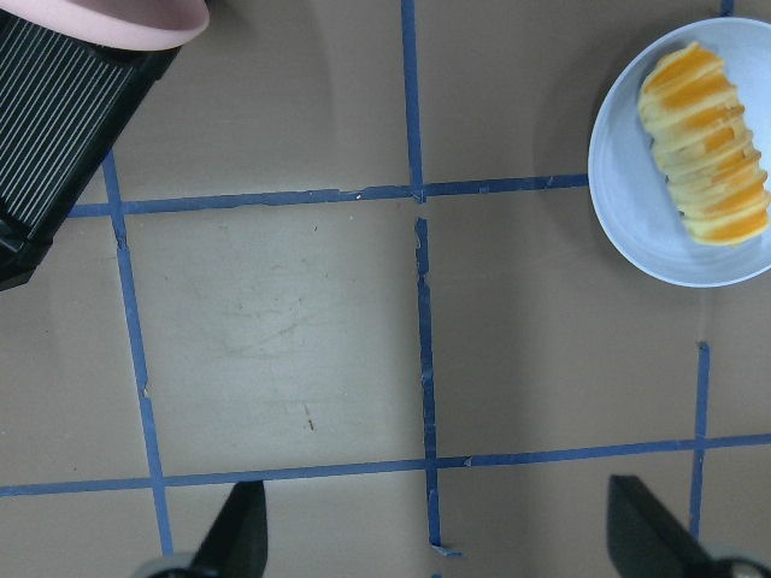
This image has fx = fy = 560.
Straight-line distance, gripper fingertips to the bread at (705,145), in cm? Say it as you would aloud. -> thirty-six centimetres
